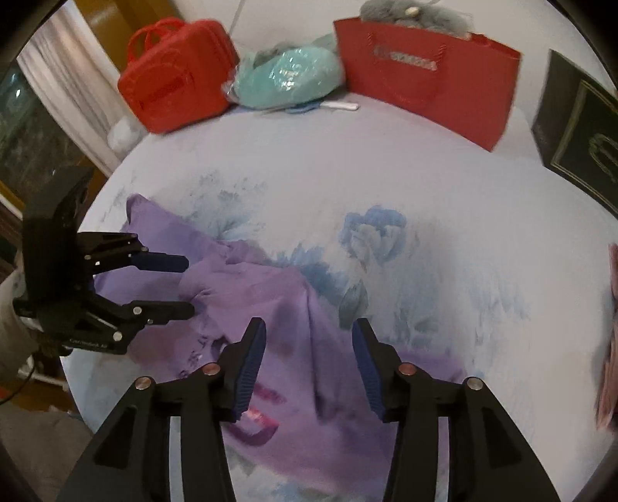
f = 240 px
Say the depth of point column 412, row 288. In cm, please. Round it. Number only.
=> 19
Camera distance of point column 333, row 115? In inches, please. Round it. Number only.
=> 13
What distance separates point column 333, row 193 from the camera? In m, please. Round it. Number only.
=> 0.25
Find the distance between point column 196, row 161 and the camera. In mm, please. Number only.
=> 365
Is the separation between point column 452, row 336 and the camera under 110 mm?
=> No
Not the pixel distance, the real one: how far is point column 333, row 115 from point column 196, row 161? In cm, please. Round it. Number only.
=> 25
